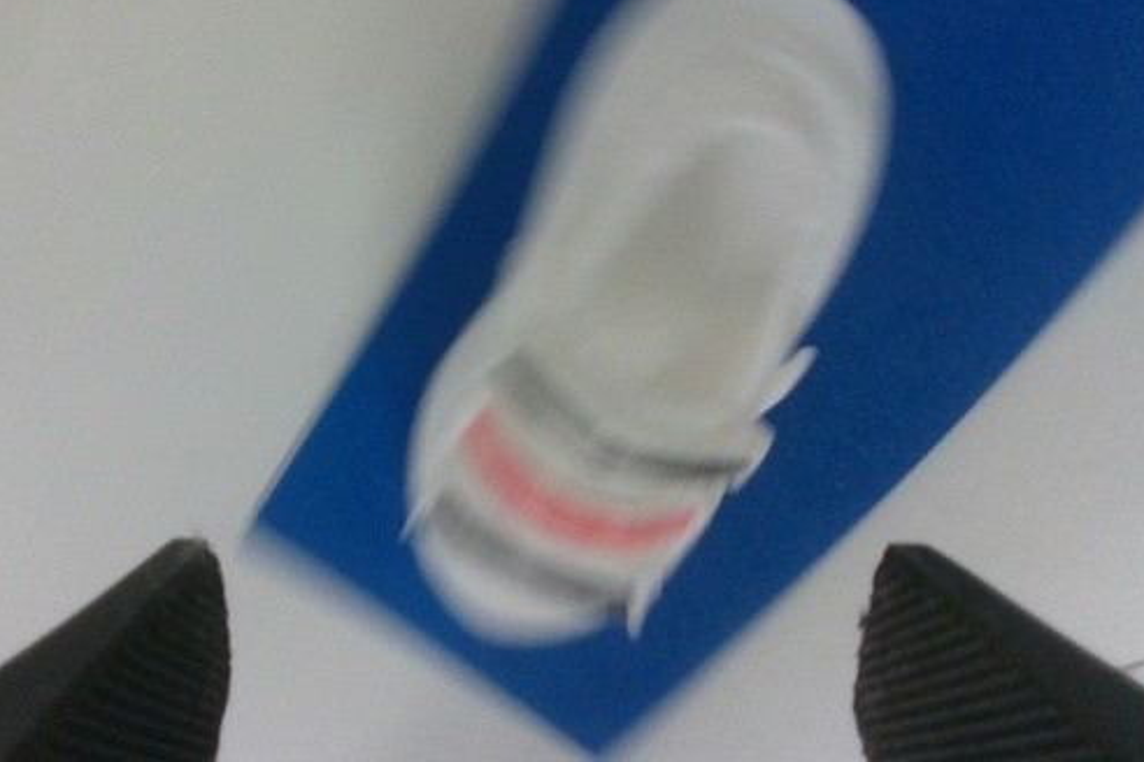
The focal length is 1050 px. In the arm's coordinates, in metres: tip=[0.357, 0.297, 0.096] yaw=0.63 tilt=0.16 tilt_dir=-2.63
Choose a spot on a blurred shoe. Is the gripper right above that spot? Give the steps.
Blurred shoe: pixel (670, 296)
Going straight down, the gripper lands at: (584, 378)
Gap right in the image ~ 0.014 m
Gap up in the image ~ 0.018 m
Image right, in the arm's axes = (cos(yaw), sin(yaw)) = (cos(0.63), sin(0.63)) = (0.808, 0.589)
Image up, in the arm's axes = (-sin(yaw), cos(yaw)) = (-0.589, 0.808)
Move = gap right * image right + gap up * image up = 0.014 * (0.808, 0.589) + 0.018 * (-0.589, 0.808) = (0.001, 0.023) m
New position = tip + move = (0.357, 0.297) + (0.001, 0.023) = (0.358, 0.320) m
Distance to move = sqrt(0.001**2 + 0.023**2) = 0.023 m
Lined up (within 0.02 m)? 0.023 >= 0.02, so no
